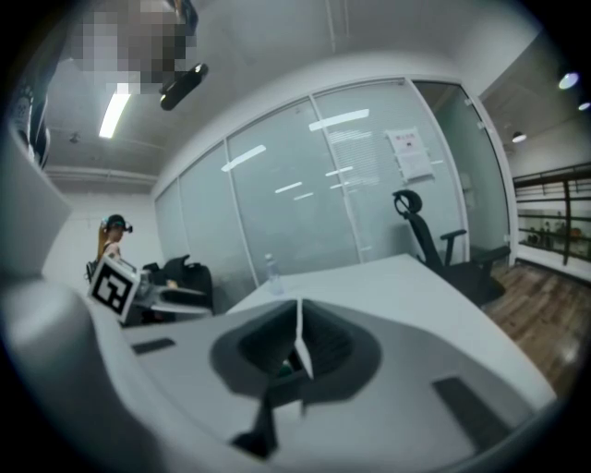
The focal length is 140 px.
Q: Find how much deeper the point at column 247, row 240 is than the point at column 391, row 267 in this image.
A: 0.78 metres
Q: Please tell me the depth of the point at column 359, row 239 as seen from the camera.
A: 1.12 metres
Q: How far is the point at column 247, row 199 from me, looking through this camera?
A: 1.39 metres
Q: What's the depth of the point at column 319, row 187 in this frame?
A: 1.17 metres
Q: From this vantage point, how far off is the point at column 209, row 201?
A: 1.55 metres
